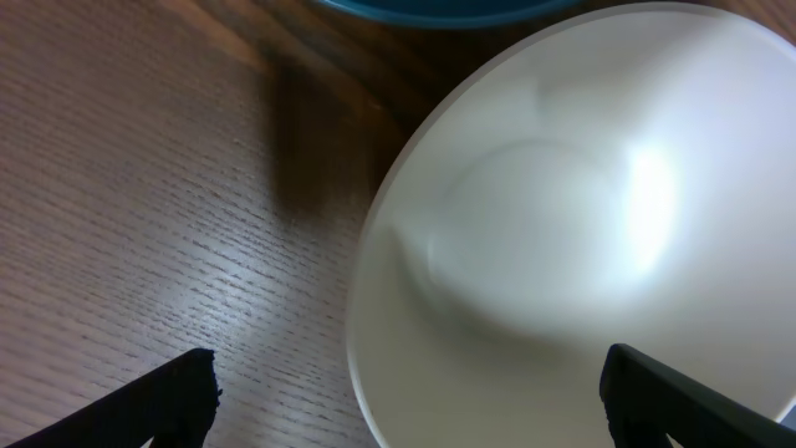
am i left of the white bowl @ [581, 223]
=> yes
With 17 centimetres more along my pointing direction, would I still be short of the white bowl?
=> no
